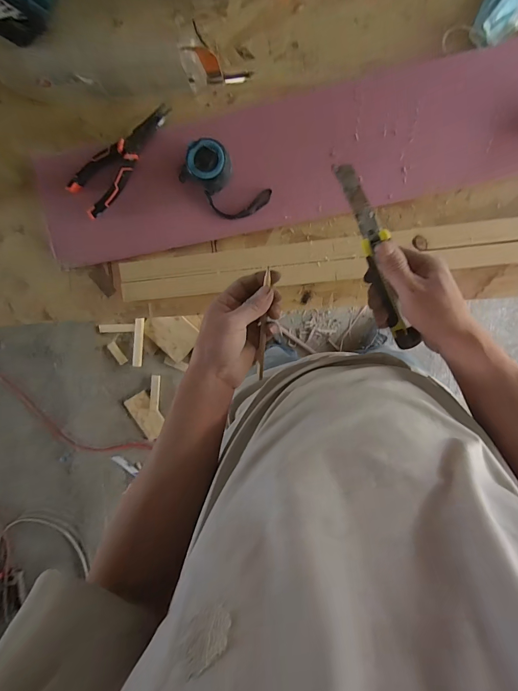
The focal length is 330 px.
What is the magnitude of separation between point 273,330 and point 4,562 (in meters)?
2.19

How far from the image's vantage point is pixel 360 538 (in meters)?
0.19

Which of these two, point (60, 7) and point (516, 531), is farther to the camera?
point (60, 7)

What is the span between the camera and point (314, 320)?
1.29 metres

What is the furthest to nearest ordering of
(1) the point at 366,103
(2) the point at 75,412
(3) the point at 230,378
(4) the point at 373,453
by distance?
(2) the point at 75,412, (1) the point at 366,103, (3) the point at 230,378, (4) the point at 373,453

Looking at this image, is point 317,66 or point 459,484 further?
point 317,66

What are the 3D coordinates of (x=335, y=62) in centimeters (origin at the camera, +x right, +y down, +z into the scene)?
(10.9, -40.0, 44.9)

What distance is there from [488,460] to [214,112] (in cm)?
54.4

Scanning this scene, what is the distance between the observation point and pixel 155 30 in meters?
0.46

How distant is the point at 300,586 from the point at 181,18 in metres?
0.67

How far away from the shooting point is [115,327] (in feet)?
4.60

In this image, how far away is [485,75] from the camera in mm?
411

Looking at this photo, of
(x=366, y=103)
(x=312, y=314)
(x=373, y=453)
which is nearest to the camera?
(x=373, y=453)

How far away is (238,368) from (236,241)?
0.23 metres

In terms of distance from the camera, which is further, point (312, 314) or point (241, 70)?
point (312, 314)

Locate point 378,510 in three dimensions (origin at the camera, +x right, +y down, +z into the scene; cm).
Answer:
(7.3, 9.9, 20.2)

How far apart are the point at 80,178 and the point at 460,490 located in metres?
0.59

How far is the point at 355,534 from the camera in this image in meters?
0.19

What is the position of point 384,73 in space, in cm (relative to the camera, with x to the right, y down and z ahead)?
(17.4, -37.6, 43.5)

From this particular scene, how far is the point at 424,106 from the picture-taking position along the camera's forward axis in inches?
16.77

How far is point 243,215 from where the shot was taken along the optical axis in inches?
18.67

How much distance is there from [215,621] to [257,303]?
25.3 centimetres

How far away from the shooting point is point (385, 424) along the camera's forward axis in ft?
0.83
